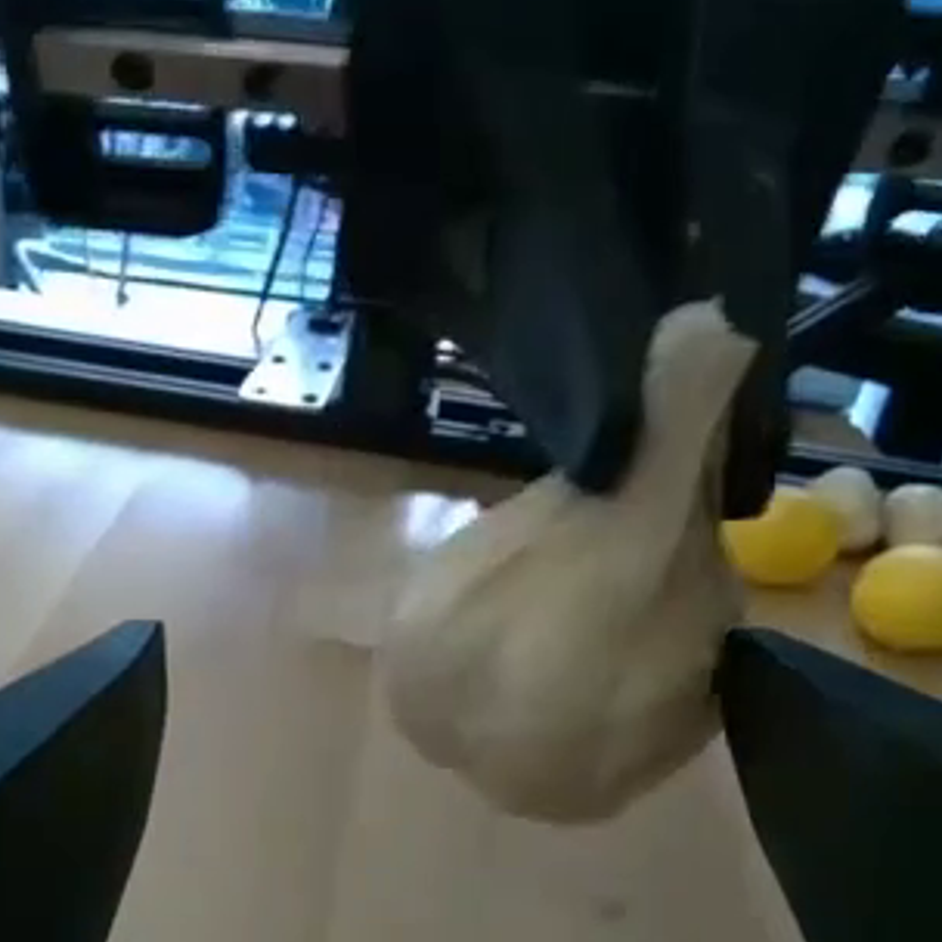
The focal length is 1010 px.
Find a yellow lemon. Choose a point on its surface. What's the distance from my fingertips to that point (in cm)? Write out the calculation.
Where the fingertips would meet: at (455, 669), depth ≈ 11.0 cm
Yellow lemon: at (921, 596), depth ≈ 46.7 cm
Ahead = object depth - fingertip depth = 46.7 - 11.0 = 35.7 cm
Right of the fingertips ≈ 25.2 cm
Down from the fingertips ≈ 2.9 cm
Straight-line distance = √(ahead² + right² + down²) = √(35.7² + 25.2² + 2.9²) = 43.8 cm
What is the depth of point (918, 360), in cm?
75.5
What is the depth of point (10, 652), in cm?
40.4
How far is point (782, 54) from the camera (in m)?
0.131
